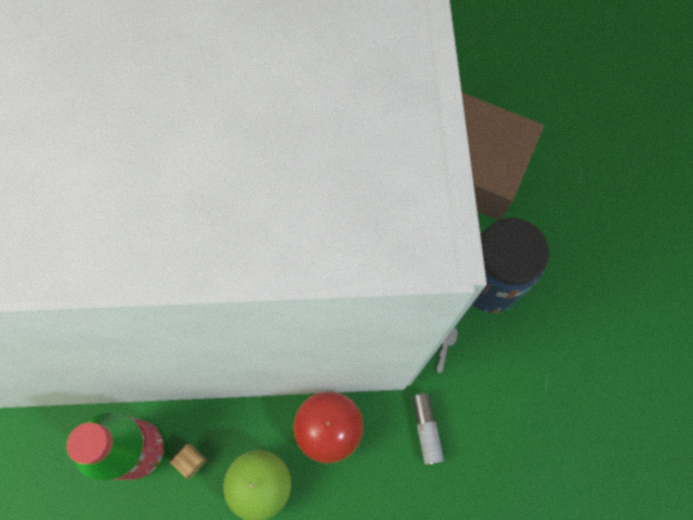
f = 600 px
Q: Tell me the distance from the viewpoint to the battery at (427, 429). Round it.
A: 58 cm
Q: Which lies at a shorter distance from the camera: the point at (34, 156) or the bottle at (117, 447)?
A: the point at (34, 156)
Q: Depth of the cube at (188, 460) from the viewer? Round it.
A: 56 cm
Q: From the viewpoint of this shot, is the jar at (510, 262) under 39 cm away? (Y/N)
A: N
Q: Straight-line distance, the bottle at (117, 447) to the point at (134, 380)? Round it.
A: 6 cm
Q: Which one is farther, camera-wise: the point at (313, 434) or the point at (16, 104)?
A: the point at (313, 434)
Q: Checking: how far is the point at (52, 449) from my camera right now? Round it.
A: 59 cm
Q: From the cube at (188, 460), how far is the battery at (427, 429)? Round it.
A: 23 cm
